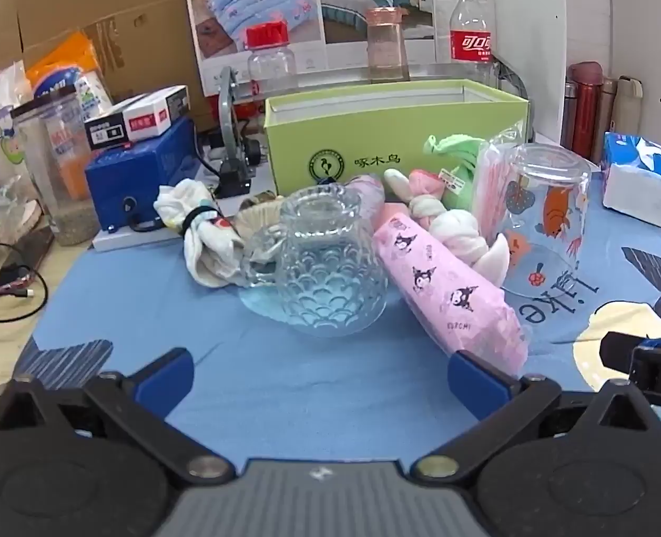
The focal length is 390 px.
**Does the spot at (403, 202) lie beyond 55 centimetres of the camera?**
No

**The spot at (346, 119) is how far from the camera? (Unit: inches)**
13.4 inches from the camera.

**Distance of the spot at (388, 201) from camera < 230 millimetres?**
No

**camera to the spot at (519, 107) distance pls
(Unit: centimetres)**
Approximately 35.0 centimetres.

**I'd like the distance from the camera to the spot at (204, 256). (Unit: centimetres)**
31.7 centimetres from the camera.

